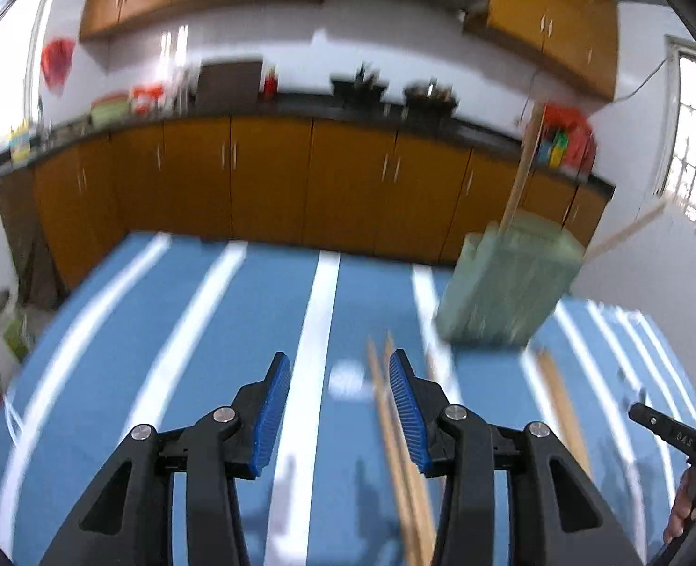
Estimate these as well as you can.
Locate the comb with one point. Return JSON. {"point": null}
From this vantage point, how far off is the blue striped tablecloth located at x=229, y=338, in meters? Return JSON. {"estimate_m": 0.273}
the depth at the pale green utensil holder, in meters? Return JSON. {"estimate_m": 0.248}
how far away is the point at x=462, y=214 from the camera in this shot
I need it in meters. Return JSON. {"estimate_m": 1.439}
